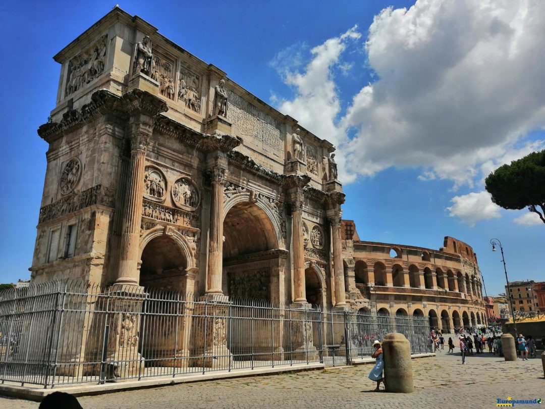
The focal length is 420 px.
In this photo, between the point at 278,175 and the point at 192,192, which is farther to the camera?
the point at 278,175

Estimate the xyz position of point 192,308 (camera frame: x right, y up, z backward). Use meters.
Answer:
(-2.61, -3.40, -13.73)

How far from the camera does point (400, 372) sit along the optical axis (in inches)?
327

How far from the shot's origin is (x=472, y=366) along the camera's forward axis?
50.1 ft

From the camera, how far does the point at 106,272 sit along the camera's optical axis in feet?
39.1

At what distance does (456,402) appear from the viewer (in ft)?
23.6

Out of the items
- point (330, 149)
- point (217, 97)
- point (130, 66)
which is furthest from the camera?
point (330, 149)

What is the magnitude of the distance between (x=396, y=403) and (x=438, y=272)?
144 feet

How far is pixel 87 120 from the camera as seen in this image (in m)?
13.5

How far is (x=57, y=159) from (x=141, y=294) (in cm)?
632

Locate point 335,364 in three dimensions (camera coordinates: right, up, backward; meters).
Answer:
(2.30, -5.85, -15.41)

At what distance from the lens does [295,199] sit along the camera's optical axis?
19.3m

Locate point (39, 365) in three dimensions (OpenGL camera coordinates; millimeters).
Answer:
(-4588, -3159, -8273)

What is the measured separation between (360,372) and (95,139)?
10993 mm

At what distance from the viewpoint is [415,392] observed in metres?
8.50

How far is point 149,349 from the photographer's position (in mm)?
12734

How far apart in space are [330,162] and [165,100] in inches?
441

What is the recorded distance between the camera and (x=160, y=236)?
13.6 metres

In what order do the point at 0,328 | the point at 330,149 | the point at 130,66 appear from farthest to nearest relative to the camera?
the point at 330,149 > the point at 130,66 > the point at 0,328

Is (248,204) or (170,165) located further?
(248,204)

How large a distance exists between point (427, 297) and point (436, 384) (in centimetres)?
3582

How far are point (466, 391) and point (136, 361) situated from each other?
24.1 ft

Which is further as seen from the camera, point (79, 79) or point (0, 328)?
point (79, 79)
